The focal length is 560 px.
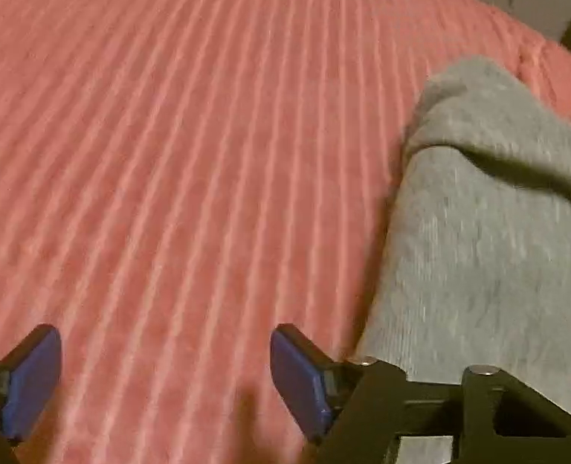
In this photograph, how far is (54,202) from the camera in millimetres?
246

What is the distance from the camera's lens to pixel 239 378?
0.22 meters

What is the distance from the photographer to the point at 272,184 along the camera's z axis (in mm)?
293

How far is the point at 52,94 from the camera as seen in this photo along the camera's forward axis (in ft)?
0.95

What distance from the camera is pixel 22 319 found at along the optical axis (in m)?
0.21

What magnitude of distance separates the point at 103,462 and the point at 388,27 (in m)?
0.39

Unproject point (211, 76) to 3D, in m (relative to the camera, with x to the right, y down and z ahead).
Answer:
(-0.043, -0.095, 0.336)

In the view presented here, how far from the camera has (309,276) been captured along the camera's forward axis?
0.26 m

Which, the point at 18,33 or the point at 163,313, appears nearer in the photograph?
the point at 163,313

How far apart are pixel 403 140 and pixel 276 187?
10.1 cm

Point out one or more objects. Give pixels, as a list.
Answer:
- pants (549, 260)

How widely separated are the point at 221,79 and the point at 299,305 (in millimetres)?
158

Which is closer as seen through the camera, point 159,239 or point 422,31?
point 159,239

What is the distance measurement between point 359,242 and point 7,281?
0.552 ft

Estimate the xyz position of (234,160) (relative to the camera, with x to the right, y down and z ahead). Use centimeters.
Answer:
(-2.6, -3.7, 29.5)

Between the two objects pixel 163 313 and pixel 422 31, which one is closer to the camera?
pixel 163 313

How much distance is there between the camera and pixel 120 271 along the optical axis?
9.23 inches

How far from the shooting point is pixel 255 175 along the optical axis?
0.29 m
